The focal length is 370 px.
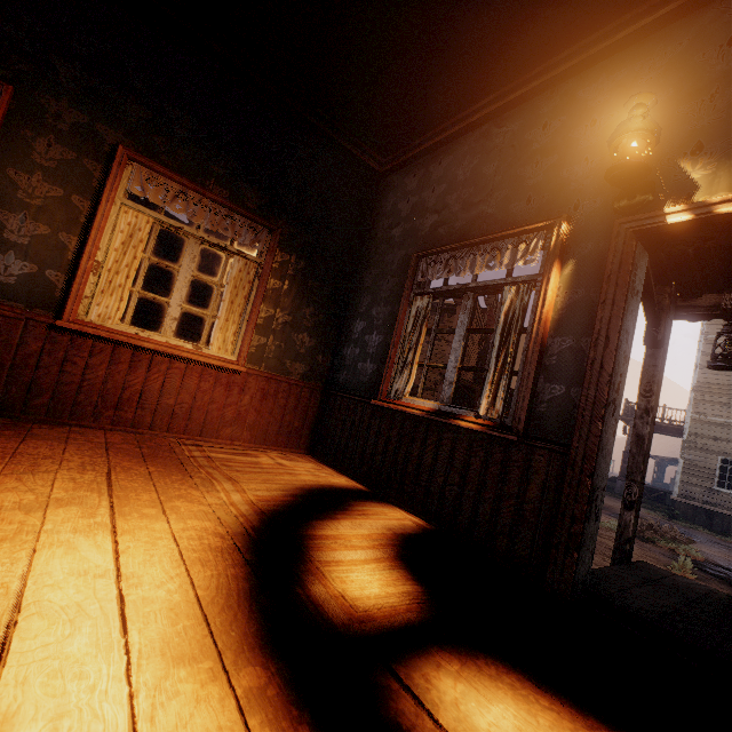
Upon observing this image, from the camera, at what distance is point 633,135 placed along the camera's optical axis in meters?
2.18

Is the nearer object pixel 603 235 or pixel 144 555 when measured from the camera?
pixel 144 555

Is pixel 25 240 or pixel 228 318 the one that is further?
pixel 228 318

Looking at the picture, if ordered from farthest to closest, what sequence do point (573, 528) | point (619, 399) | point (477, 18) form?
point (477, 18), point (619, 399), point (573, 528)

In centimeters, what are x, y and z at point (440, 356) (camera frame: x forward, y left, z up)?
(1822, -373, 48)

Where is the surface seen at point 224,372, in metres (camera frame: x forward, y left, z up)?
(3.87, 1.49, -0.07)

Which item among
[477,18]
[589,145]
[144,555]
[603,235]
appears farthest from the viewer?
[477,18]

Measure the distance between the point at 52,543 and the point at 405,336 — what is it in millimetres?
2935

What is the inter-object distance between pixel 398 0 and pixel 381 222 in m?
2.06

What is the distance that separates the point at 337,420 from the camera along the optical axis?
4.24 meters

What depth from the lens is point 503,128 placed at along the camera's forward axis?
3.41 metres

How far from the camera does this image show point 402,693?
3.61ft

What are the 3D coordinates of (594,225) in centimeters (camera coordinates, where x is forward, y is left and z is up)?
(251, -157, 96)

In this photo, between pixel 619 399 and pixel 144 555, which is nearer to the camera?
pixel 144 555

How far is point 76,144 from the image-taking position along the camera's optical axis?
3061 millimetres

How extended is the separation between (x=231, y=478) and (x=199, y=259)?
250ft

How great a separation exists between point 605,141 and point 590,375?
1739mm

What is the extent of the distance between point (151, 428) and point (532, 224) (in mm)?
3792

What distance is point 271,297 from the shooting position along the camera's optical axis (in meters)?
4.15

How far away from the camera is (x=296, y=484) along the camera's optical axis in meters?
2.93

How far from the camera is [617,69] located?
2.67m

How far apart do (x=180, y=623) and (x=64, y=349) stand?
290 cm

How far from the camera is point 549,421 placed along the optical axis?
242 cm
